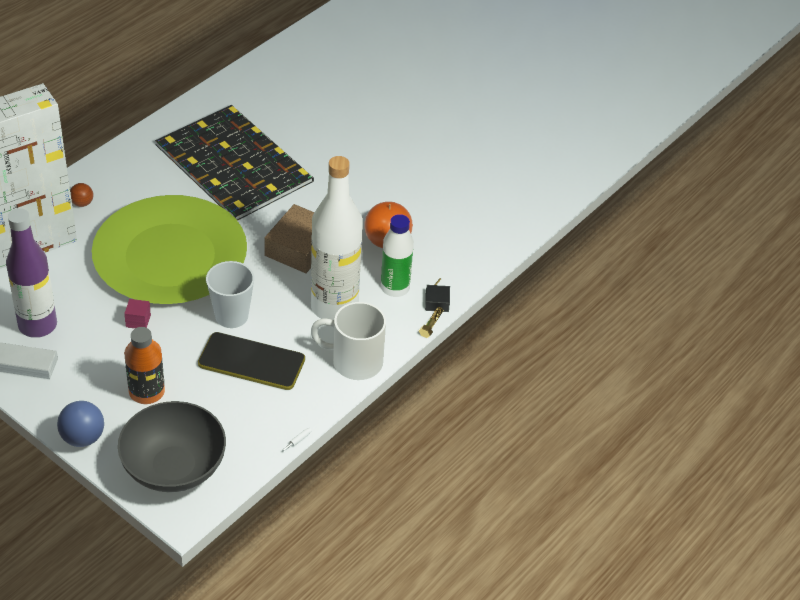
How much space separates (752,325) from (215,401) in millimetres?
1429

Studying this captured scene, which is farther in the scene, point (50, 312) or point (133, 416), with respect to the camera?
point (50, 312)

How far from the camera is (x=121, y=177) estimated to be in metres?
2.61

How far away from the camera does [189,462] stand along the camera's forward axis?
86.90 inches

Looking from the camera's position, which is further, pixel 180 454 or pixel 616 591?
pixel 616 591

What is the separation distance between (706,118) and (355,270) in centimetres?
166.4

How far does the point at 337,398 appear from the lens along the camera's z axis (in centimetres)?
230.8

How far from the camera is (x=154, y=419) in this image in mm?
2225

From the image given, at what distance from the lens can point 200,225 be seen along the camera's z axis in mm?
2535

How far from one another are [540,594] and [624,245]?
0.94m

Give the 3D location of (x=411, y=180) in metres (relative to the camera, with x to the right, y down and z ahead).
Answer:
(0.020, -0.206, 2.647)

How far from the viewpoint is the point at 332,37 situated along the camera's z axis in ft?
9.54

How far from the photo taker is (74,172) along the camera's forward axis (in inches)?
102.98

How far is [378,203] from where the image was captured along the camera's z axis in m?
2.52

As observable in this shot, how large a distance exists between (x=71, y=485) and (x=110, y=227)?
2.076 feet

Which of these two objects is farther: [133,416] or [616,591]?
[616,591]

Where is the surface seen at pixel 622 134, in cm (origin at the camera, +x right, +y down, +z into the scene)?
(40.0, -29.7, 275.9)
